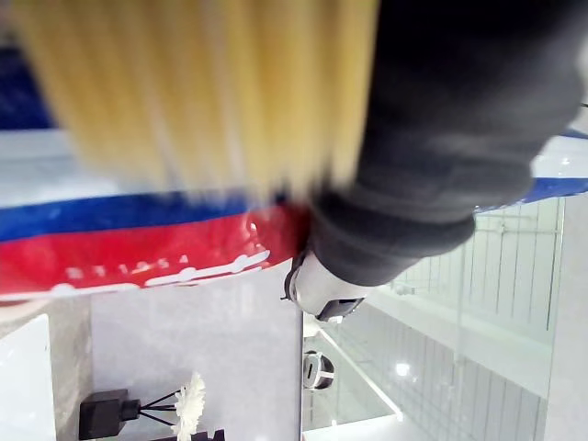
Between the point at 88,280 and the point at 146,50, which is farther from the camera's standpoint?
the point at 88,280

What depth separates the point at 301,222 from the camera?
3.47 inches

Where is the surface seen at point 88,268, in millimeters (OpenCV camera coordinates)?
(-55, 10, 72)

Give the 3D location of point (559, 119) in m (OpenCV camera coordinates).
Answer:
(0.048, -0.021, 0.051)

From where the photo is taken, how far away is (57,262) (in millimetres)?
65

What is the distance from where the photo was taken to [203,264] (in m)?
0.091

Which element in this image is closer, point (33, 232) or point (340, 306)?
point (33, 232)

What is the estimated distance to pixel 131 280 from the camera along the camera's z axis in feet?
0.275

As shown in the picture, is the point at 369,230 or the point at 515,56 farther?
the point at 369,230

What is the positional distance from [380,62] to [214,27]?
0.027 metres

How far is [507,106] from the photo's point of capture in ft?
0.156

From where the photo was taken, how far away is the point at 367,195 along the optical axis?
6.2cm

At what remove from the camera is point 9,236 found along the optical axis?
0.057m

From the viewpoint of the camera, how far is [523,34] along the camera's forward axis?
0.039m

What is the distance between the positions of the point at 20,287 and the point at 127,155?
0.047 metres

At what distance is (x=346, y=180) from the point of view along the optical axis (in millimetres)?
61

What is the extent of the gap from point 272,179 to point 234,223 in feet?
0.055

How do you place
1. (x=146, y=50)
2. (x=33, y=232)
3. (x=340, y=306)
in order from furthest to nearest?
(x=340, y=306) → (x=33, y=232) → (x=146, y=50)

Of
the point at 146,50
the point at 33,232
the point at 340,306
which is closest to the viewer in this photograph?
the point at 146,50

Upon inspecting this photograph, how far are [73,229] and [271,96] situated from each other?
0.054 metres

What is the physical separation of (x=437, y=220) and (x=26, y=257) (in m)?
0.094

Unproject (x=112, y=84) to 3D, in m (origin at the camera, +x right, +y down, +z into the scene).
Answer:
(-0.028, -0.021, 0.040)
